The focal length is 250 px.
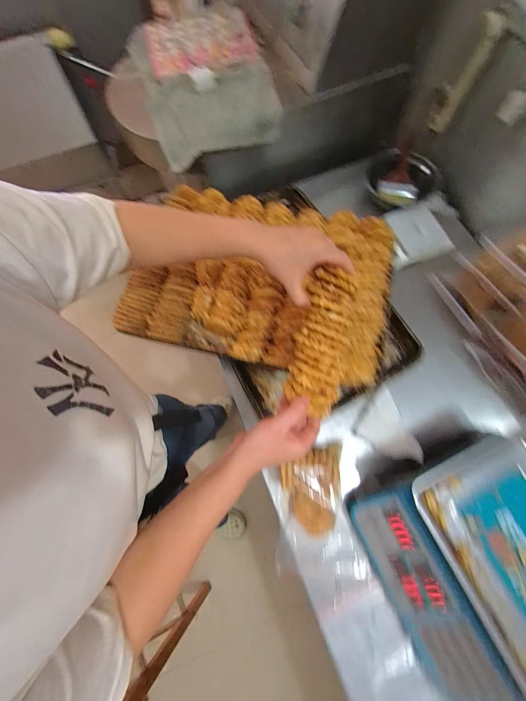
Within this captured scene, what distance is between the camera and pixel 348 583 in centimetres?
47.7

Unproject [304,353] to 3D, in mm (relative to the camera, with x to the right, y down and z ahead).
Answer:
(60, 5, 364)

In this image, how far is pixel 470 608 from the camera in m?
0.40

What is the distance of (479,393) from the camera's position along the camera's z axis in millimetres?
572

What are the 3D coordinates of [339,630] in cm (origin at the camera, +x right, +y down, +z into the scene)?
(14.1, 51.7, 46.2)

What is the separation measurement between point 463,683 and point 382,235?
2.671 feet

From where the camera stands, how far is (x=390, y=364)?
0.60 metres

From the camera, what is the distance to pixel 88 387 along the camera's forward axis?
23.9 cm

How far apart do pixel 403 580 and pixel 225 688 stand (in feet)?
4.54

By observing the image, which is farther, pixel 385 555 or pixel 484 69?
pixel 484 69

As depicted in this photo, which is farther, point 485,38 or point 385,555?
point 485,38

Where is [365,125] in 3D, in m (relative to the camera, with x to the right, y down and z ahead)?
(0.333, -0.728, 0.810)

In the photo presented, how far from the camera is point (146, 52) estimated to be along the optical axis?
2.324ft

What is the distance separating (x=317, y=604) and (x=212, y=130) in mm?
1068

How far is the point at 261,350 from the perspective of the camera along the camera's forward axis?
52.1 cm

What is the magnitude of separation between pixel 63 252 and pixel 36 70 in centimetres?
121.6

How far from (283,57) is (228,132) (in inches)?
12.20

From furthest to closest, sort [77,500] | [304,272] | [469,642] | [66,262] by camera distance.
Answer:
[469,642] → [304,272] → [66,262] → [77,500]

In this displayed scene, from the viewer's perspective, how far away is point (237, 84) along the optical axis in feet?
2.09

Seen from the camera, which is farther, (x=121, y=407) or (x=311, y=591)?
(x=311, y=591)

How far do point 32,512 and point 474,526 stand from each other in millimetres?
586

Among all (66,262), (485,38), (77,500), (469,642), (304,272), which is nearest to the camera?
(77,500)

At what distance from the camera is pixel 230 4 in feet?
2.41
